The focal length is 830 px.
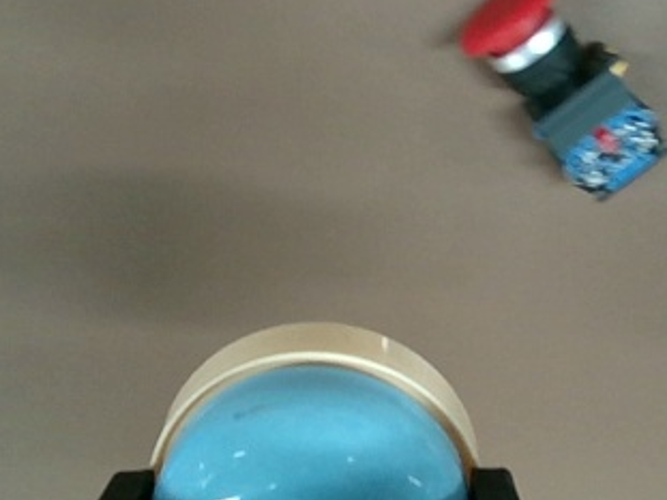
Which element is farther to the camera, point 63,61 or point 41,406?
point 41,406

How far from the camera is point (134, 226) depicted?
33.5 centimetres

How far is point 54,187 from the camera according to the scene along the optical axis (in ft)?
1.081

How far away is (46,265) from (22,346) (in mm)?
42

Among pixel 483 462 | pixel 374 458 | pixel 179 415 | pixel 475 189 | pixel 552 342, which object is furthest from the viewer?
pixel 483 462

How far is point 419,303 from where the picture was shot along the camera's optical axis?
34.7cm

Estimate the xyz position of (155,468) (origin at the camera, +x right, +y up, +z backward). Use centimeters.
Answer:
(-3.3, -4.0, -15.6)

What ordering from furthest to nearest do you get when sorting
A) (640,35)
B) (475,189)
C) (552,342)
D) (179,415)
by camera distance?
(552,342) > (475,189) > (640,35) > (179,415)

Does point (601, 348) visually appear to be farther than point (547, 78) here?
Yes

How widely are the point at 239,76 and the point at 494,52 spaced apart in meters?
0.095

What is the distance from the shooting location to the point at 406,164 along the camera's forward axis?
1.053 ft

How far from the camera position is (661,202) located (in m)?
0.324

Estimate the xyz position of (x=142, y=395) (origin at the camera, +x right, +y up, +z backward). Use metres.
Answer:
(-0.083, -0.063, -0.369)

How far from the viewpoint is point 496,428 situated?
1.219 feet

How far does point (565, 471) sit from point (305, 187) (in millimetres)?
179

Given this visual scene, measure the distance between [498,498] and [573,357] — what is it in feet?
0.740

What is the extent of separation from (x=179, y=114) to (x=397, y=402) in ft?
0.662

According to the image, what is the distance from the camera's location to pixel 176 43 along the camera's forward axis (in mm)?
304

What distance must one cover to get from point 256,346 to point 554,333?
0.222 metres

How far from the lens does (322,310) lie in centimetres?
34.9

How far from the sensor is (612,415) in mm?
367

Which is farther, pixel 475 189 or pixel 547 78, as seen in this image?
pixel 475 189

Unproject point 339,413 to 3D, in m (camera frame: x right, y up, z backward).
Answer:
(0.001, -0.026, -0.137)
